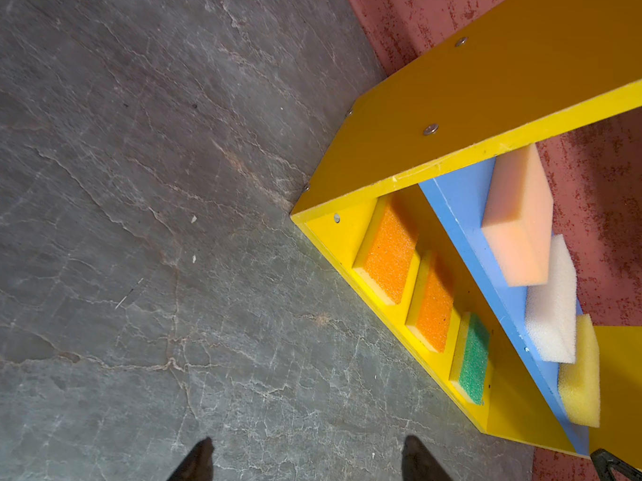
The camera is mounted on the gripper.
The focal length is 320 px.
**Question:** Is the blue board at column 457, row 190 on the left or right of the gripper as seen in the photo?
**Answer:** Right.

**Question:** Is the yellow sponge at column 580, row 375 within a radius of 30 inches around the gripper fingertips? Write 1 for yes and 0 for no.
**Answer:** 1

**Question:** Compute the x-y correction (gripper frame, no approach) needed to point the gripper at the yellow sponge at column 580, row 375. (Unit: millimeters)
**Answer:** Right by 323 millimeters and down by 178 millimeters.

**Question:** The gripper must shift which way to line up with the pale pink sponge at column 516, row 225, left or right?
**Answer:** Right.

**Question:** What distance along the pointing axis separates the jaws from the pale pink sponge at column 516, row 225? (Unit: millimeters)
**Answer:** 168 millimeters.

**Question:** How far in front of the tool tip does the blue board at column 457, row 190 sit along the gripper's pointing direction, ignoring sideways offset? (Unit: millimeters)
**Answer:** 173 millimeters.

